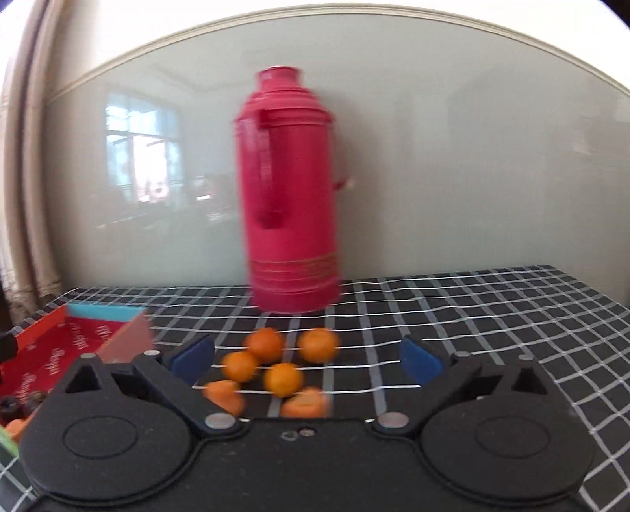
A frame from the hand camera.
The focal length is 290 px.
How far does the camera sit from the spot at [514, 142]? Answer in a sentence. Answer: The picture puts the spot at [514, 142] at a depth of 441 mm.
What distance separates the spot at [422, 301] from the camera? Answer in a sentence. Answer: Measured from the camera, the spot at [422, 301] is 408 mm away.
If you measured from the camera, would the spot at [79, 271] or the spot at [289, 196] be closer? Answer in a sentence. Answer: In the depth comparison of the spot at [79, 271] and the spot at [289, 196], the closer one is the spot at [289, 196].
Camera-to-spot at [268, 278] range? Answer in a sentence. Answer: Relative to the camera, the spot at [268, 278] sits at a depth of 404 mm.
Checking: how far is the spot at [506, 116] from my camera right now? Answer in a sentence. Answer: The distance between the camera and the spot at [506, 116] comes out to 428 mm.
